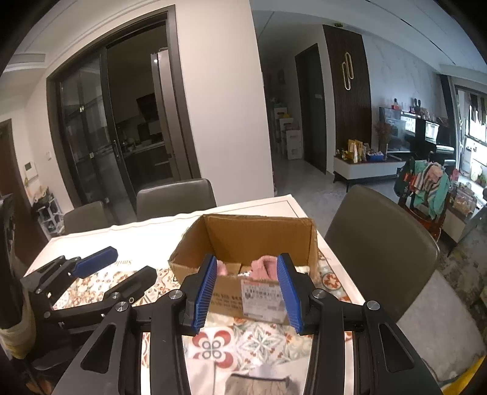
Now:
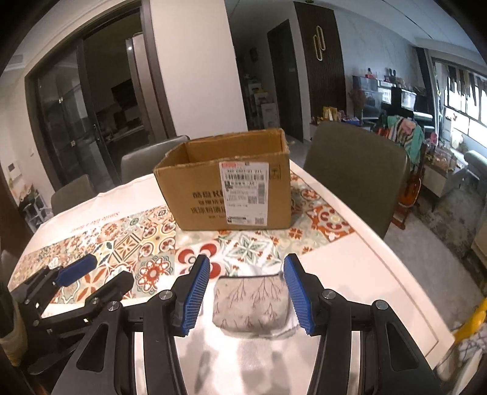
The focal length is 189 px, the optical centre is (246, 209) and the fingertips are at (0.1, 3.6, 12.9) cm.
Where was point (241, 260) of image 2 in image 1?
[254, 355]
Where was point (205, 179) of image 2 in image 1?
[225, 287]
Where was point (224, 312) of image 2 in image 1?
out of view
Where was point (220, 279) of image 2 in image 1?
[231, 376]
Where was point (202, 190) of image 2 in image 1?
[221, 292]
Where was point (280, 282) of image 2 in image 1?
[285, 387]
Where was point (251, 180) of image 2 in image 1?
[274, 296]
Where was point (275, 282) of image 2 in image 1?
[281, 387]
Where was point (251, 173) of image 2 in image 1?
[274, 292]
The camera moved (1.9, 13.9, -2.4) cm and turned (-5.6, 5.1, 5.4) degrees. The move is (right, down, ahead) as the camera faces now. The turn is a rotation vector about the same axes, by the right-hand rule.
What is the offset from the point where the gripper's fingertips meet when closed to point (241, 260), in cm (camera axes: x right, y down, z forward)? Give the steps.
Match in image 1: (254, 355)
Lens distortion: too large to triangulate
Depth ≈ 30.0 cm
Right of the camera ≈ -0.7 cm
Down from the camera ≈ 8.4 cm
Offset = (right, down, depth) − fingertips = (-0.7, 8.4, 30.0) − (0.1, 3.6, 12.9) = (-0.8, 4.8, 17.1) cm
If I closed now, would that point be between the fingertips? no
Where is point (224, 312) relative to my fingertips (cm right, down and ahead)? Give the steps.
Match in image 1: out of view, so can't triangulate
Depth ≈ 20.5 cm
Right of the camera ≈ -2.7 cm
Down from the camera ≈ 12.7 cm
Offset = (right, down, depth) − fingertips = (-2.7, 12.7, 20.5) − (0.1, 3.6, 12.9) = (-2.8, 9.1, 7.6) cm
If I closed now, would that point be between the fingertips? no
